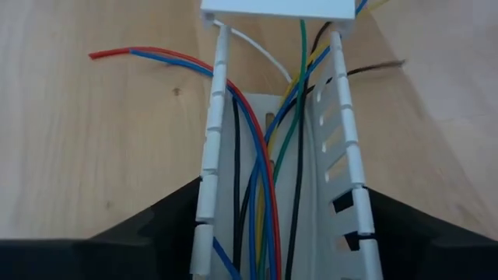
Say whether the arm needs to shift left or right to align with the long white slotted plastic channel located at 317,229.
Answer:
right
